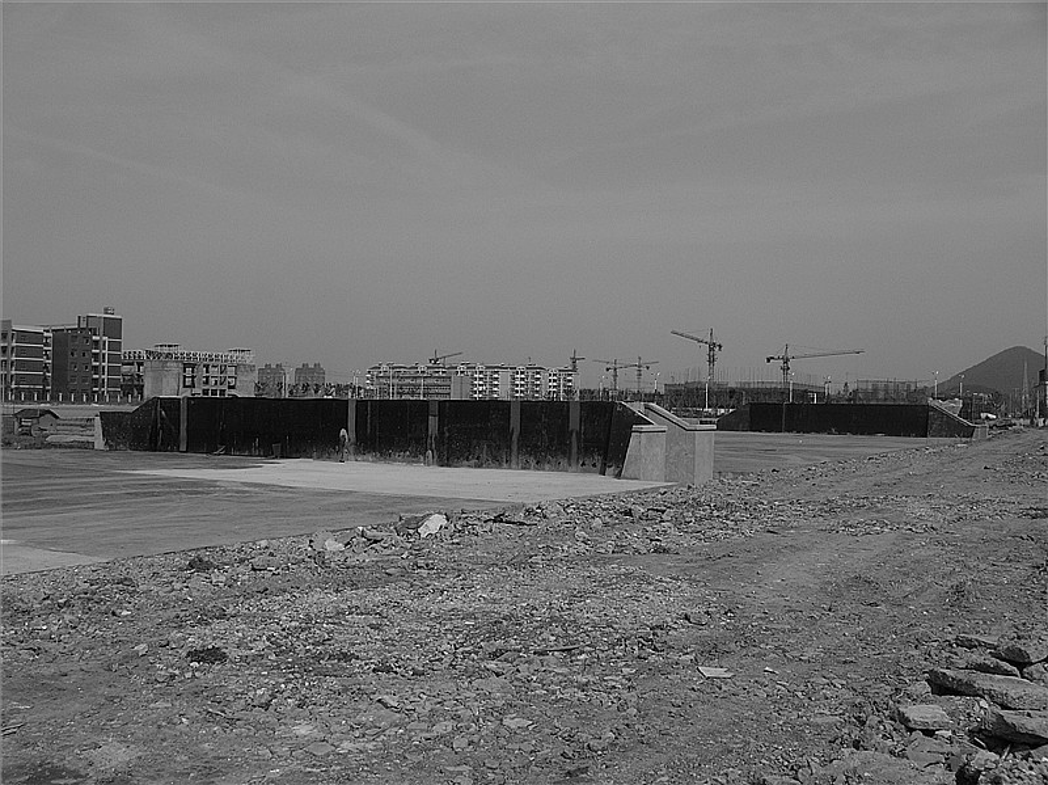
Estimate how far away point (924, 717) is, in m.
5.755
